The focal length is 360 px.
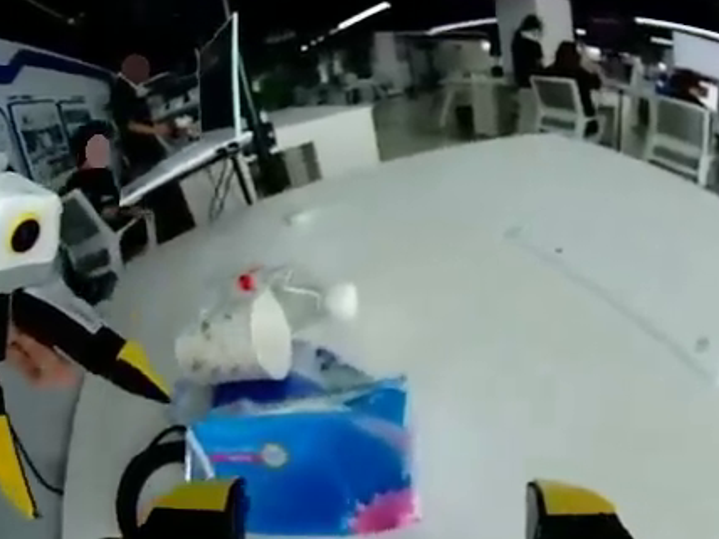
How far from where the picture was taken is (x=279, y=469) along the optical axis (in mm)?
175

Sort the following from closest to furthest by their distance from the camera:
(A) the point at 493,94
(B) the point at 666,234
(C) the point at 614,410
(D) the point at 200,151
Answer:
(C) the point at 614,410 → (B) the point at 666,234 → (D) the point at 200,151 → (A) the point at 493,94

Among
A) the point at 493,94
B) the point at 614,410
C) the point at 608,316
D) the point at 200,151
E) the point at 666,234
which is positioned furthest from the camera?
the point at 493,94

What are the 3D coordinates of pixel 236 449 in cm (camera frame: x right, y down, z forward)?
(-7.4, 10.2, 18.0)

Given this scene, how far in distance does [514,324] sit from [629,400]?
12.1 cm

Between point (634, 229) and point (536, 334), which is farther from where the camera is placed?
point (634, 229)

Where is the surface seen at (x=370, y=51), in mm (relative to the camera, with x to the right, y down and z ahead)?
(97, -2956, 4124)

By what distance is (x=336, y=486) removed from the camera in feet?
0.52

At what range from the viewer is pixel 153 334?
387mm

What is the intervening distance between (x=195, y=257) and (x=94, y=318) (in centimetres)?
36.6

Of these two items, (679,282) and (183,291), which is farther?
(183,291)

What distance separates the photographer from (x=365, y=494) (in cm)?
14.8

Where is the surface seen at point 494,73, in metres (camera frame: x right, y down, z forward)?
(1.666, -2.631, 3.883)

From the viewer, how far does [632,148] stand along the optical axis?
99.29 inches

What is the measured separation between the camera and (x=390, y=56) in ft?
13.73

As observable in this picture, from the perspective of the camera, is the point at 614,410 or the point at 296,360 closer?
the point at 614,410

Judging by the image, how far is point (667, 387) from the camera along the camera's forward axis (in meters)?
0.19

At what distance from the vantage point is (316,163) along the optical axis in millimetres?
2080

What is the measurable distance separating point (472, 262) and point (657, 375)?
0.750ft

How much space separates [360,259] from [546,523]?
379 millimetres

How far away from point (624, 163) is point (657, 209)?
290 mm

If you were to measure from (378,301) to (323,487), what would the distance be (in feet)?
0.70

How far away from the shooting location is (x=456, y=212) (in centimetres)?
50.1
